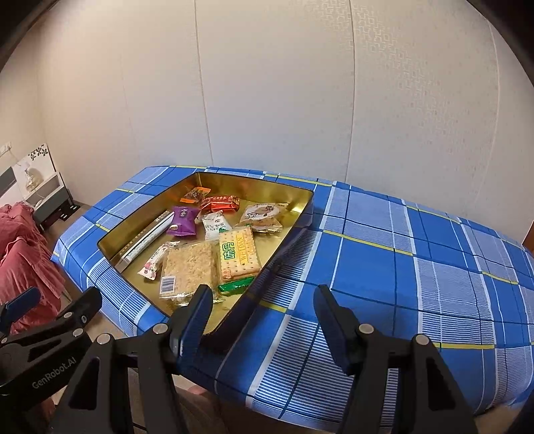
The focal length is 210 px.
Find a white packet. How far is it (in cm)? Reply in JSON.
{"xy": [215, 225], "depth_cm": 33.2}
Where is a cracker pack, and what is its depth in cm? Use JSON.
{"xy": [238, 255], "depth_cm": 26.1}
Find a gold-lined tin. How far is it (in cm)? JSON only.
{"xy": [253, 187], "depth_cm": 38.4}
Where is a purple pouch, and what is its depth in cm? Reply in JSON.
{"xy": [181, 220], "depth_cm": 33.8}
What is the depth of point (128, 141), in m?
0.67
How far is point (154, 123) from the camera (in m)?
0.57
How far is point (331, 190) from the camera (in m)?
0.42
